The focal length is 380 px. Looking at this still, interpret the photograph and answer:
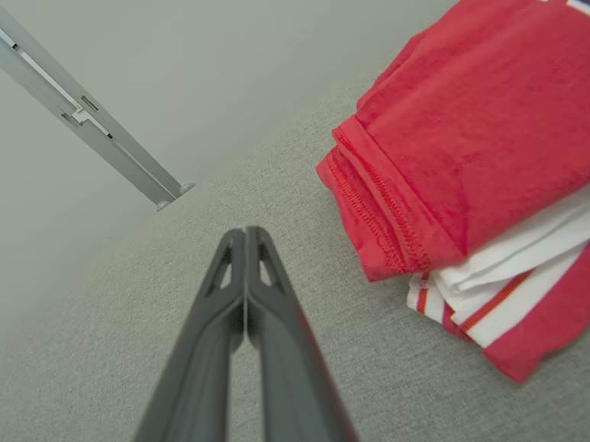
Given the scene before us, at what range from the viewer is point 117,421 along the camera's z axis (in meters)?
0.25

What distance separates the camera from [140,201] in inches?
31.55

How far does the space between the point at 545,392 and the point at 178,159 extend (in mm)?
726

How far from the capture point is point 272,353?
0.07 m

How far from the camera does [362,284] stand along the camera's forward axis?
0.738 ft

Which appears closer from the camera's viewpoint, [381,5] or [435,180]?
[435,180]

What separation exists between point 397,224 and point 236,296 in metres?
0.13

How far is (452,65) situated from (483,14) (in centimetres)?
3.1

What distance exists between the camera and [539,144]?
0.555 ft

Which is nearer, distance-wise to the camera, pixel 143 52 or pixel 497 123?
pixel 497 123

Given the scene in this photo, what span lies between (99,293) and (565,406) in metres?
0.39

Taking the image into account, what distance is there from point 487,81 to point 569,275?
0.09 metres

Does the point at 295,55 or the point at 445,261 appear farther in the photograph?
the point at 295,55

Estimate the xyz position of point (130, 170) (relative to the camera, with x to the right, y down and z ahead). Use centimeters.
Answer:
(-34.8, -10.7, 75.7)

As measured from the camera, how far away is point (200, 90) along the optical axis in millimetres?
698

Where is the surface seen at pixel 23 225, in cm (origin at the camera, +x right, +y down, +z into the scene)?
(-61.0, 1.3, 76.1)

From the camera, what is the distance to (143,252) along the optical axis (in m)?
0.40

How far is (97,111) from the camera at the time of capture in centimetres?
66.9

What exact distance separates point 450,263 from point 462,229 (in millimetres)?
16

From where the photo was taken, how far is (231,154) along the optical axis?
0.79 meters

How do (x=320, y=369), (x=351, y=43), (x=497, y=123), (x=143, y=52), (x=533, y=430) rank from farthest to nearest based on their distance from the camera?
1. (x=351, y=43)
2. (x=143, y=52)
3. (x=497, y=123)
4. (x=533, y=430)
5. (x=320, y=369)

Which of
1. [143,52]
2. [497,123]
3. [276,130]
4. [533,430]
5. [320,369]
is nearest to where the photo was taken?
[320,369]

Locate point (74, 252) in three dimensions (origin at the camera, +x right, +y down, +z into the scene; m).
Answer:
(-0.524, 0.078, 0.829)
